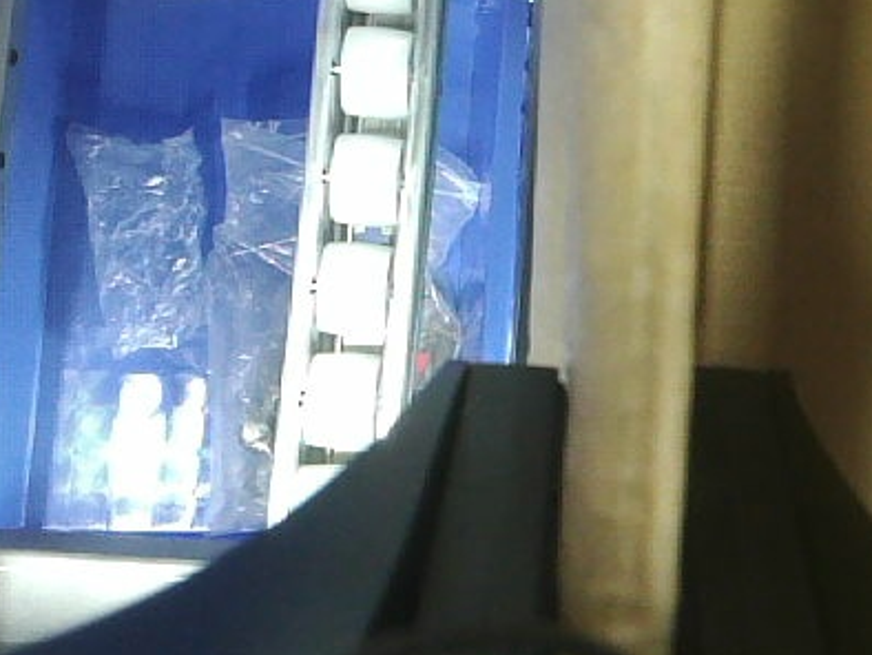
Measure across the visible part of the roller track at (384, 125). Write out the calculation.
Actual span ~ 4.3 cm
Edges: (313, 118), (434, 130)
Span in the image = sqrt((434 - 313)**2 + (130 - 118)**2) = 122 px
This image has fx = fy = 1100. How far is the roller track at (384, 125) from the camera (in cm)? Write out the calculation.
Distance from the camera = focal length * actual span / span in the image = 1100 * 4.3 / 122 = 38.8 cm
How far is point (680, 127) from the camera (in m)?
0.086
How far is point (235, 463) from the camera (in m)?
0.824
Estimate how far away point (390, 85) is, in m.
0.374
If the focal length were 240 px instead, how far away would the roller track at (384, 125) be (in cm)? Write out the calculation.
Distance from the camera = focal length * actual span / span in the image = 240 * 4.3 / 122 = 8.5 cm
